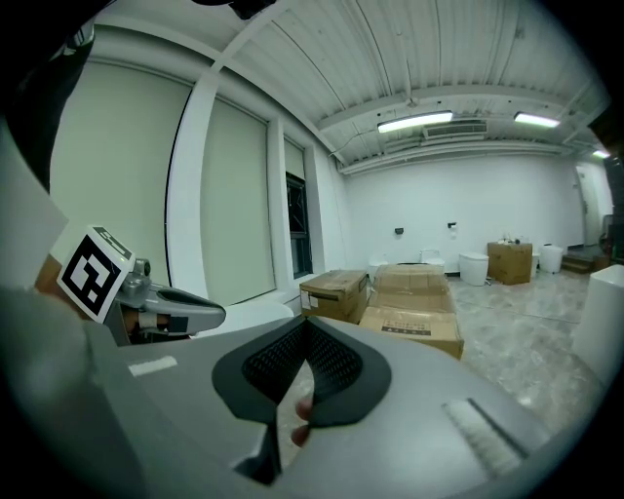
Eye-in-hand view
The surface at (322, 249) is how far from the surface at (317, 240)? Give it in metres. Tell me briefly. I get 0.15 m.
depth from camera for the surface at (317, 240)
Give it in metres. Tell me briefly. I'd say 2.17 m.
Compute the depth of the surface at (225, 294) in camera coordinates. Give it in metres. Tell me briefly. Approximately 1.08 m.
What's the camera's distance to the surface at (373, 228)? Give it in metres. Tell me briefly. 2.91 m from the camera.
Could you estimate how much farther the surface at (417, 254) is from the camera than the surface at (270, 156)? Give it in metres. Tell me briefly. Close to 1.02 m.
